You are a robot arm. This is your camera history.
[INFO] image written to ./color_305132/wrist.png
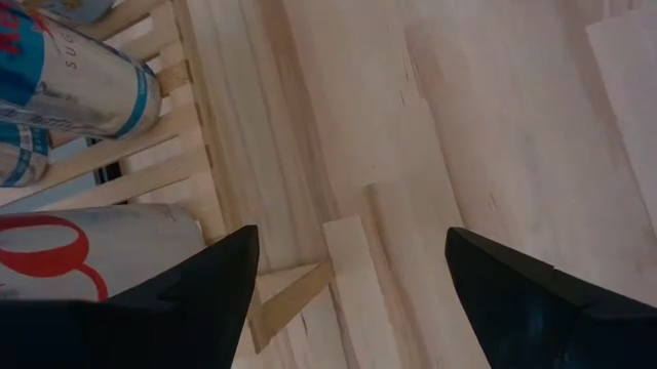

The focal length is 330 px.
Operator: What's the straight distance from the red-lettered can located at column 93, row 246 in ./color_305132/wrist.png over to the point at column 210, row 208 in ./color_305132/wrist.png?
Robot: Approx. 7.1 centimeters.
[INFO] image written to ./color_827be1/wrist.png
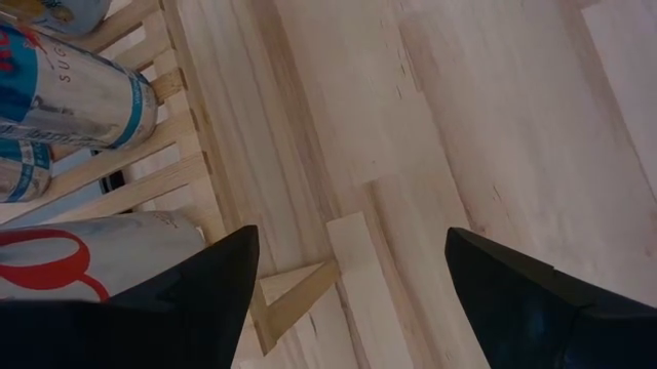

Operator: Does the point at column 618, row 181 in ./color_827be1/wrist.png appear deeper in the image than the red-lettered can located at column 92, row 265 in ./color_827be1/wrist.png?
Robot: Yes.
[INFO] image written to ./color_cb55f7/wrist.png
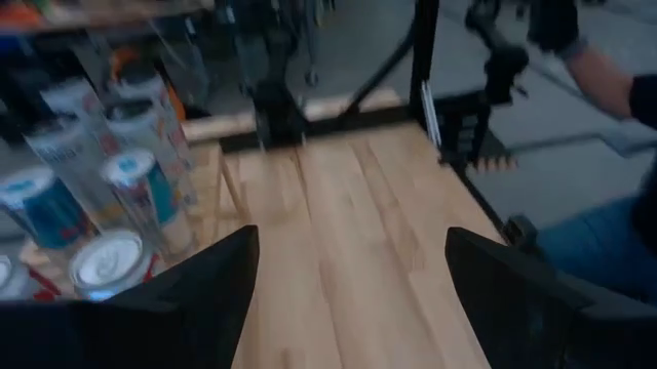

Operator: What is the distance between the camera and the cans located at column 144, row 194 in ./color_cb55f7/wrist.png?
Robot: Approx. 33.1 centimeters.
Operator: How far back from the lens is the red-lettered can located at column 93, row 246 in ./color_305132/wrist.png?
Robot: Approx. 12.6 centimeters.
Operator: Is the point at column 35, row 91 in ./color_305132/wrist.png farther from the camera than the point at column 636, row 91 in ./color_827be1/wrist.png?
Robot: No.
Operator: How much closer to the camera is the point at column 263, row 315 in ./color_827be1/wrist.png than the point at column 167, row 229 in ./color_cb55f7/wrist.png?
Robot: 17.1 centimeters.
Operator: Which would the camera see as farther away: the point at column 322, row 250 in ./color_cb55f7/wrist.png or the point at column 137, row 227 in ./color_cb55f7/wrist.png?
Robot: The point at column 322, row 250 in ./color_cb55f7/wrist.png.
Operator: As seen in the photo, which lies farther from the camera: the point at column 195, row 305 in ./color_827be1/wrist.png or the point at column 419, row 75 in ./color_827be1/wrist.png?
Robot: The point at column 419, row 75 in ./color_827be1/wrist.png.
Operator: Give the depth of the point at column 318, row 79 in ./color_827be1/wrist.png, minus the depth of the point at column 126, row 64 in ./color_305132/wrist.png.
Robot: 16.6 centimeters.
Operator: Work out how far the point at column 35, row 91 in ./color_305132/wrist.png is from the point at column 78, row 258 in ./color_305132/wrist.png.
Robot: Approx. 7.9 centimeters.
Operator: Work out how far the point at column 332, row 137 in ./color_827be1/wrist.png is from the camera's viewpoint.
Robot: Approx. 34.4 centimeters.
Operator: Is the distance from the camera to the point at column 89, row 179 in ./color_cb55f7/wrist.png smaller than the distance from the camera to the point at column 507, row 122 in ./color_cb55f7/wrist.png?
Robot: Yes.
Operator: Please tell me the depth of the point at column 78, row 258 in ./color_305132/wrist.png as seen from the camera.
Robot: Approx. 11.8 centimeters.
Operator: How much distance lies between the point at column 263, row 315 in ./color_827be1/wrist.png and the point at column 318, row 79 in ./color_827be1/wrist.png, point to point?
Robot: Approx. 24.3 centimeters.
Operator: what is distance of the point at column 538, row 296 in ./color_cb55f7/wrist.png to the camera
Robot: Approx. 6.8 centimeters.
